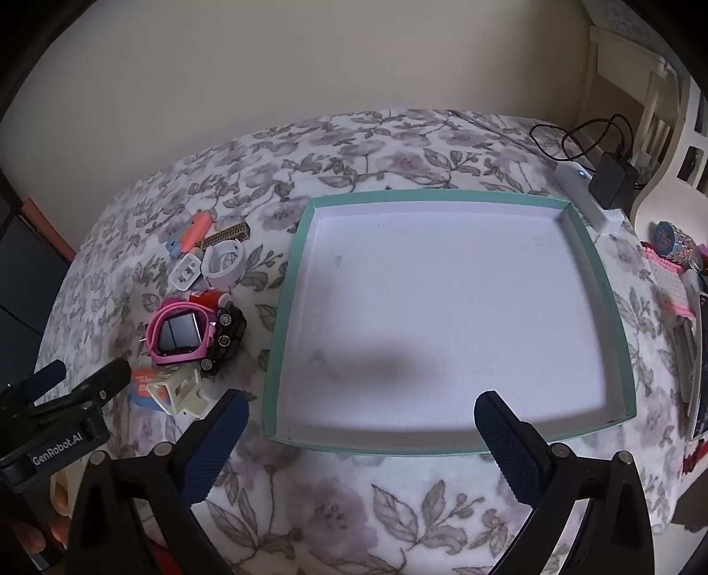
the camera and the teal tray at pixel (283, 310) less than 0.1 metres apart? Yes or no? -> no
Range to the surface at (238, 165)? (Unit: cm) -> I'd estimate 39.9 centimetres.
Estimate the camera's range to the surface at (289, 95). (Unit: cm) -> It's 40.4 centimetres away.
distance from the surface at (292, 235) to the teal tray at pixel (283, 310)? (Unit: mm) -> Looks like 112 millimetres.
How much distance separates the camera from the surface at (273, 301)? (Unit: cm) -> Roughly 25.1 centimetres.
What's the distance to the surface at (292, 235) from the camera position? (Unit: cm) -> About 28.8 centimetres from the camera.
